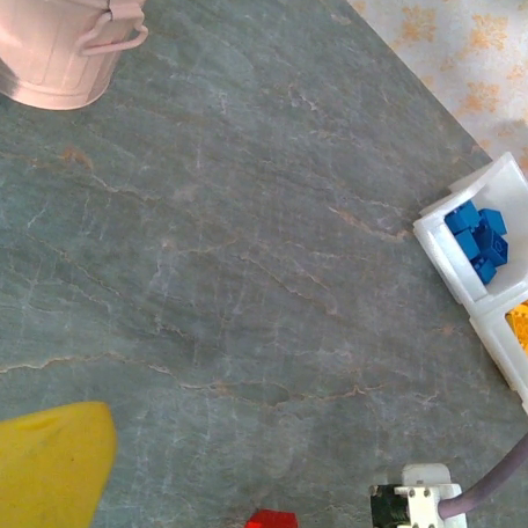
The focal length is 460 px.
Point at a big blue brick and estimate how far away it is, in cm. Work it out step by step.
Position in the image: (493, 248)
Endpoints: (477, 232), (506, 261)
Size in pixels = √((506 − 477)² + (261 − 232)²) = 41 px
Real size ≈ 4.8 cm
Distance from the camera = focal length × real size / size in pixels = 460 × 4.8 / 41 = 53.9 cm
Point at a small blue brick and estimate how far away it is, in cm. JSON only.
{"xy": [491, 218], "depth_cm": 56.4}
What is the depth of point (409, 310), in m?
0.459
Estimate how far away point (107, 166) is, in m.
0.309
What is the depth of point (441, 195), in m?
0.575
